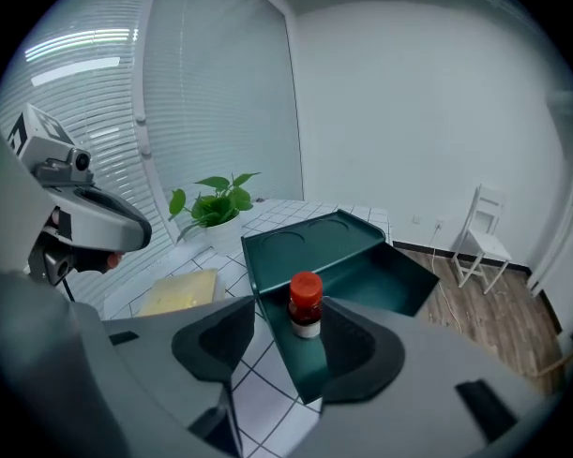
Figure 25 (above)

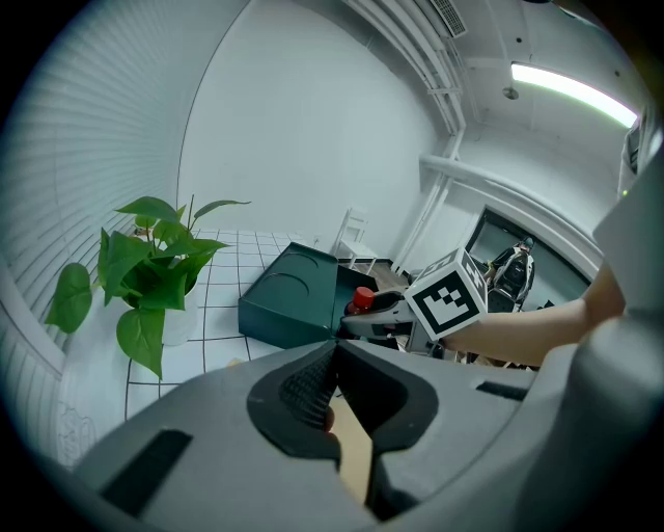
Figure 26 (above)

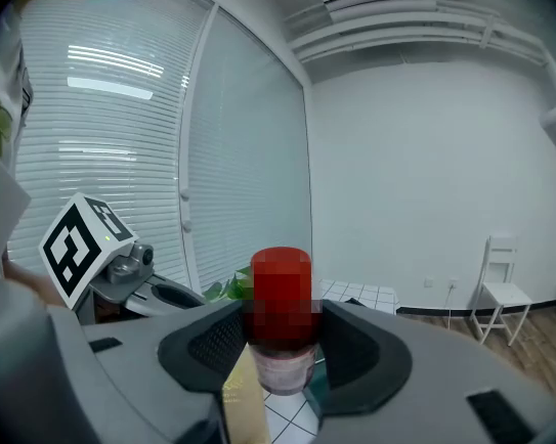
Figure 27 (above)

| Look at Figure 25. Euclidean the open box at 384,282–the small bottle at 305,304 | 7.6 inches |
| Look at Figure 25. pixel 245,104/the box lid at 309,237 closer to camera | the box lid at 309,237 |
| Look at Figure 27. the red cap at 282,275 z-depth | 3.5 inches |
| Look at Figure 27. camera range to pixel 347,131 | 50.3 inches |
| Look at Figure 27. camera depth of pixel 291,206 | 43.8 inches |
